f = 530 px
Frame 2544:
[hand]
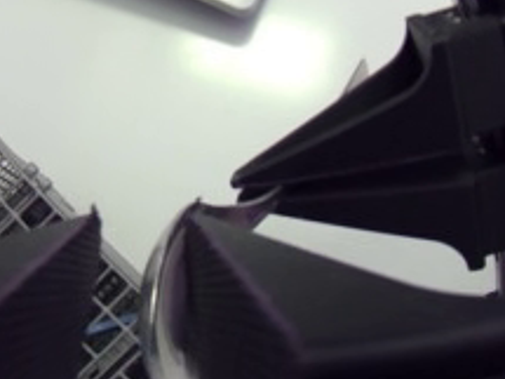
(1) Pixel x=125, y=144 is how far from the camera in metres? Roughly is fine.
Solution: 0.41
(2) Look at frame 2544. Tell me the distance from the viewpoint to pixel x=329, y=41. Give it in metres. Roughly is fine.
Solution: 0.43
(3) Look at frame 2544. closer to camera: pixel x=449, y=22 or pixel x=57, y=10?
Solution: pixel x=449, y=22
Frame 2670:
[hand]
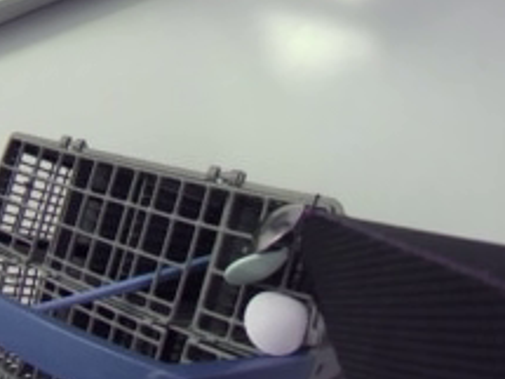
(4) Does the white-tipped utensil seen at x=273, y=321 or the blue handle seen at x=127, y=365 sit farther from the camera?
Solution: white-tipped utensil
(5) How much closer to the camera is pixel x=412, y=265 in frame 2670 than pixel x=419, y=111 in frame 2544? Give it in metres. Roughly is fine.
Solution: 0.06
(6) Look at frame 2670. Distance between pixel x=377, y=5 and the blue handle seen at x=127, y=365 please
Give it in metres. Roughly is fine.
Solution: 0.30
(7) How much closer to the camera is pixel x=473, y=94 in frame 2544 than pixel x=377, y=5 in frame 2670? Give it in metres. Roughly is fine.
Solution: 0.23
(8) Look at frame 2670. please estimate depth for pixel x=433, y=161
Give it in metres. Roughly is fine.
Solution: 0.33
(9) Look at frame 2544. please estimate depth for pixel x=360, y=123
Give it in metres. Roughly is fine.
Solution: 0.15
